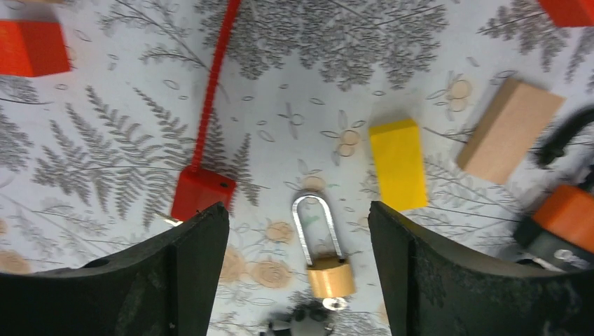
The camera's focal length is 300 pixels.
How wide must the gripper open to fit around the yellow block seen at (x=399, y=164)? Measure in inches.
1.0 inches.
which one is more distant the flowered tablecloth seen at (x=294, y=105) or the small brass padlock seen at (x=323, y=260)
The small brass padlock.
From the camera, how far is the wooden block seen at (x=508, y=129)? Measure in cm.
15.0 centimetres.
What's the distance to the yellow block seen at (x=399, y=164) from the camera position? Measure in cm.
16.3 centimetres.
